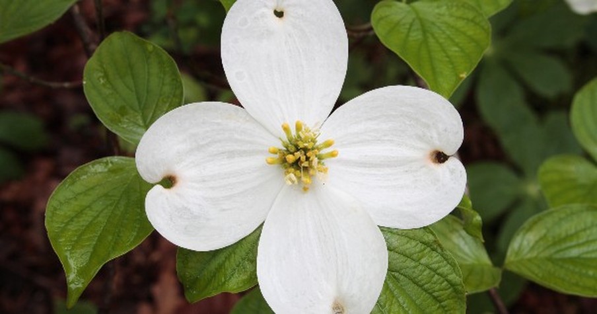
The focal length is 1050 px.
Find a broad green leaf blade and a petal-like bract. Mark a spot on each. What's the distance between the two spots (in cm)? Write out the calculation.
Broad green leaf blade: at (96, 219), depth: about 27.8 cm
Petal-like bract: at (207, 175), depth: about 26.9 cm
Offset across the image: about 3.3 cm
Depth offset = 27.8 - 26.9 = 0.9 cm
Straight-line distance = sqrt(offset across the image^2 + depth offset^2) = sqrt(3.3^2 + 0.9^2) = 3.4 cm
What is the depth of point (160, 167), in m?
0.262
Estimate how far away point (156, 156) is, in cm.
26.1
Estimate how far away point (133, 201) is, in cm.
28.1
